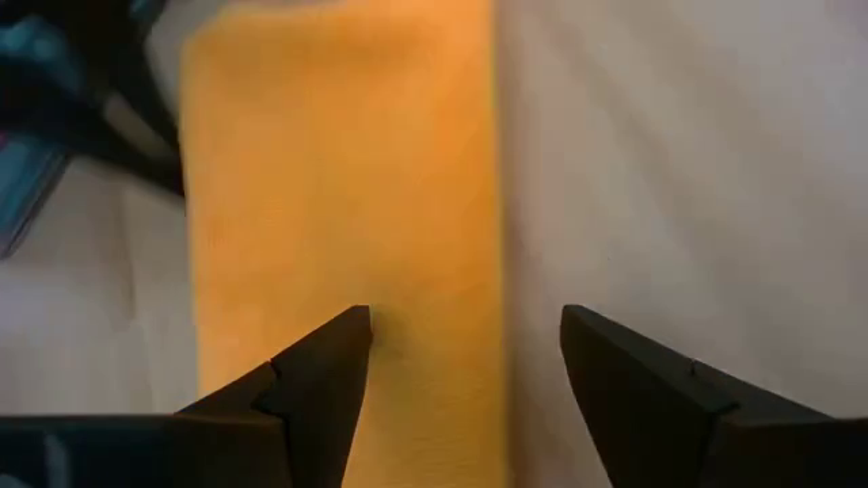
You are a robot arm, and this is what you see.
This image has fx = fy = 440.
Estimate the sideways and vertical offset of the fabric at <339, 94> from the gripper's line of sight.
1.5 in left; 2.1 in up

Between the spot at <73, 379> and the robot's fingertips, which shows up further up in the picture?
the robot's fingertips

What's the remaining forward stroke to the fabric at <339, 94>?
1.9 in

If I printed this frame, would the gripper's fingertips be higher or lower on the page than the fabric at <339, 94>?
lower

